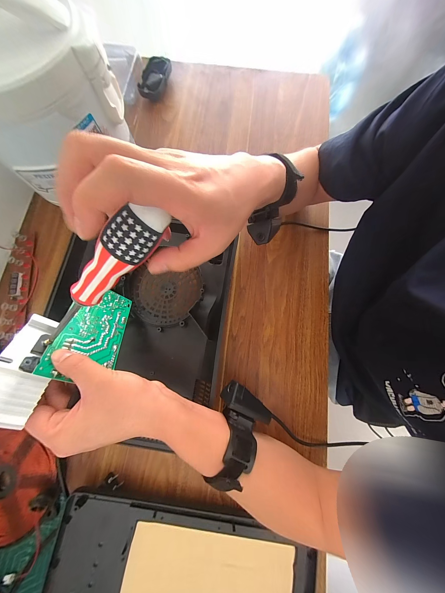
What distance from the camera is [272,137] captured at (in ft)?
1.47

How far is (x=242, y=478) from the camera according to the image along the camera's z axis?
21.4 cm

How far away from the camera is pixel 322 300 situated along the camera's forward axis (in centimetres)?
36.7

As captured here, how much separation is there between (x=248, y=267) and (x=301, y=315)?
13.0 cm

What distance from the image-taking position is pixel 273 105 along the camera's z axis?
1.560 ft

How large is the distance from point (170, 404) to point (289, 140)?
0.55 m

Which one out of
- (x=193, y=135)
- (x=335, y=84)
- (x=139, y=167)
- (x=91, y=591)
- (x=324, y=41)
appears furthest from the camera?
(x=335, y=84)

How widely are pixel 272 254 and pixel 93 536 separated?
1.645ft

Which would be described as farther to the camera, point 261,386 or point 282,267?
point 282,267

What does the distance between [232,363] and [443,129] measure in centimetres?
35.8

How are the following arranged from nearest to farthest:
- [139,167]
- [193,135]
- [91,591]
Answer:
1. [139,167]
2. [91,591]
3. [193,135]

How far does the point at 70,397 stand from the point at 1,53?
393 mm

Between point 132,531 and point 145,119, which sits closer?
point 132,531

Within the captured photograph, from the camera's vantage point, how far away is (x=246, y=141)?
45.1cm

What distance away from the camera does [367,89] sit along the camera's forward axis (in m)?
1.04

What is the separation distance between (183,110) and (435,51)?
4.246ft

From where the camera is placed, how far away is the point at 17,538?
272 millimetres

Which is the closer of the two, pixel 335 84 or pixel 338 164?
pixel 338 164

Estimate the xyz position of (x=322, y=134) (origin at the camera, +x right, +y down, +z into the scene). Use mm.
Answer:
(220, -355, 441)

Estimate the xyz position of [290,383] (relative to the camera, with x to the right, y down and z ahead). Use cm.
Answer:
(11.4, 14.7, 33.4)

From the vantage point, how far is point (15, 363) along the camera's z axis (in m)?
0.19

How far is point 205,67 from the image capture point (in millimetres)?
508

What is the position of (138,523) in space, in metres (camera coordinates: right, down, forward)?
(-0.113, 0.309, 0.271)
